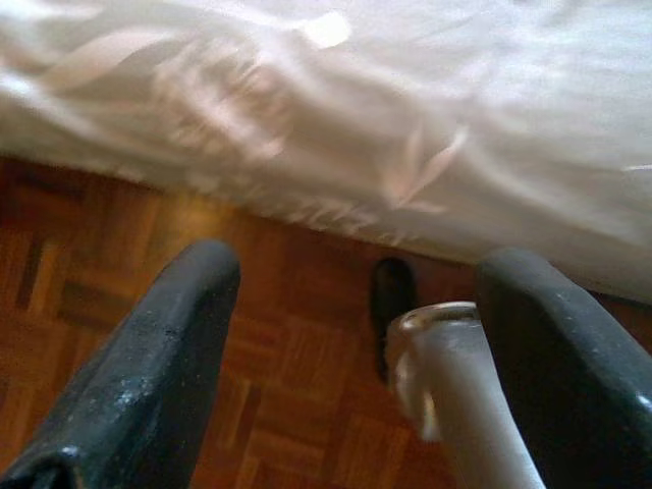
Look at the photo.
**Question:** From where this photo was taken, how far away is the wooden parquet floor at (102, 290)?
**Answer:** 0.711 m

**Question:** How long would a straight line from the wooden parquet floor at (102, 290) to the spot at pixel (172, 42) be?
**Answer:** 0.586 m

**Question:** Determine whether the spot at pixel (380, 175) or the spot at pixel (216, 279) is closer to the camera.
**Answer:** the spot at pixel (216, 279)

**Question:** For this image, is the spot at pixel (210, 255) less than 0.2 m away from the camera? True or false?
**Answer:** true

**Question:** The spot at pixel (380, 175) to the spot at pixel (503, 43), how far?
**Answer:** 0.101 m

**Question:** I want to know how far the spot at pixel (172, 42) is from the camera.
**Answer:** 0.246 m

**Question:** Depth of the spot at pixel (302, 346) from the viewer?
**Answer:** 0.701 m

